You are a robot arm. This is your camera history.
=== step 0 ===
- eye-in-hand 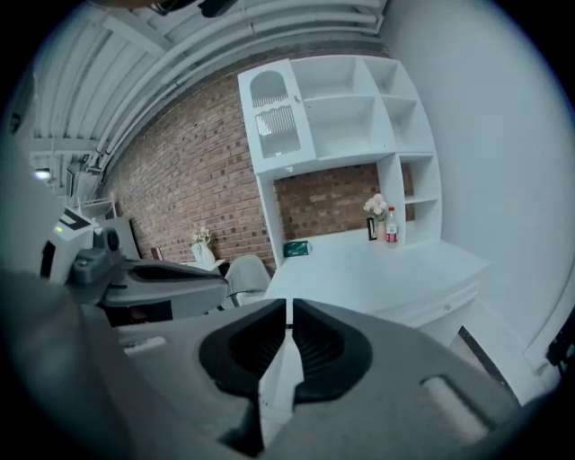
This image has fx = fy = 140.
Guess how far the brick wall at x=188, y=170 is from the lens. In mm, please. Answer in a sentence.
The camera sees the brick wall at x=188, y=170 at a depth of 983 mm.
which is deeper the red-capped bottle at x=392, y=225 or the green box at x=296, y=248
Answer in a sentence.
Of the two, the red-capped bottle at x=392, y=225 and the green box at x=296, y=248, the farther is the green box.
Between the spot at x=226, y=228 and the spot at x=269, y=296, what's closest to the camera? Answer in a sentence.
Depth-wise, of the spot at x=226, y=228 and the spot at x=269, y=296, the nearer is the spot at x=269, y=296.
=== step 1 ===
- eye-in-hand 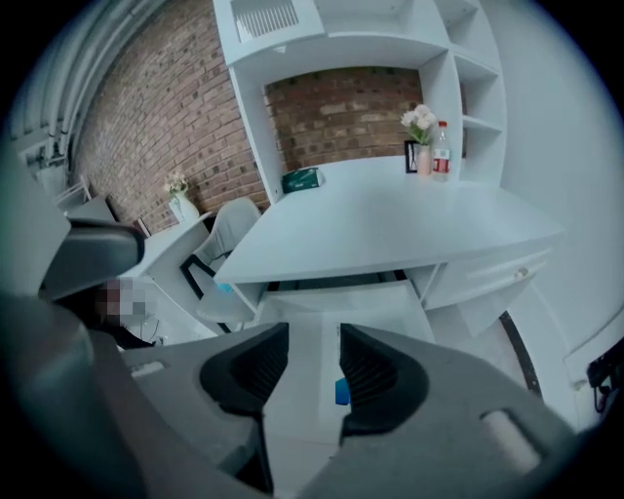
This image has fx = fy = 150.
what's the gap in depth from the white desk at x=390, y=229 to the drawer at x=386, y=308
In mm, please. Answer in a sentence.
The range offset of the drawer at x=386, y=308 beyond the white desk at x=390, y=229 is 65 mm.
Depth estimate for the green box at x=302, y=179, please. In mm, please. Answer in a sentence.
Looking through the camera, the green box at x=302, y=179 is about 575 mm away.
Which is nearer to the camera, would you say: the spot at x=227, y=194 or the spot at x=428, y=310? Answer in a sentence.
Of the spot at x=428, y=310 and the spot at x=227, y=194, the one nearer the lens is the spot at x=428, y=310.
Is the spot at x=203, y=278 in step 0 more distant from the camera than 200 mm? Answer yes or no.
No
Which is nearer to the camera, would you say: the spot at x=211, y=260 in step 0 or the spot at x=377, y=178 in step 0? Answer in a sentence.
Of the two, the spot at x=211, y=260 in step 0 and the spot at x=377, y=178 in step 0, the one nearest the camera is the spot at x=377, y=178 in step 0.
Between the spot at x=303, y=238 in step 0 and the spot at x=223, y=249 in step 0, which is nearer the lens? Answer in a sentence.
From the camera's viewpoint, the closer of the spot at x=223, y=249 in step 0 and the spot at x=303, y=238 in step 0 is the spot at x=303, y=238 in step 0.
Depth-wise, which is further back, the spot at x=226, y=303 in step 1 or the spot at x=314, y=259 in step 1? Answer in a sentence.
Comparing the spot at x=226, y=303 in step 1 with the spot at x=314, y=259 in step 1, the object at greater depth is the spot at x=226, y=303 in step 1.
